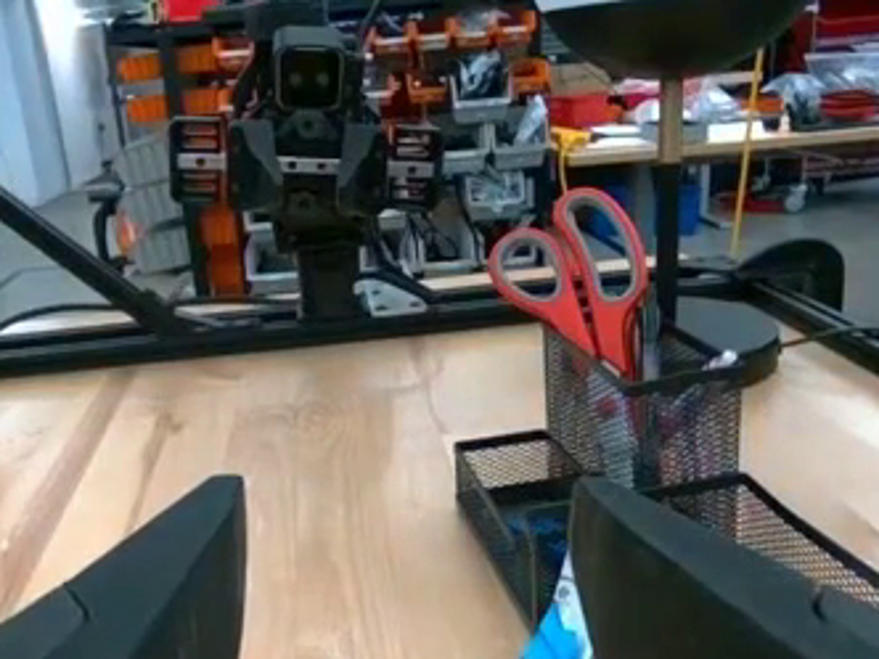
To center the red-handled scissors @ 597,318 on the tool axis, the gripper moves 126 millimeters to the right and 73 millimeters down.
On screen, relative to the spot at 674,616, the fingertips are higher.
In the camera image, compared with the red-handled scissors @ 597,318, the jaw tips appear lower.
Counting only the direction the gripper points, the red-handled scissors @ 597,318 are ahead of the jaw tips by 310 millimeters.
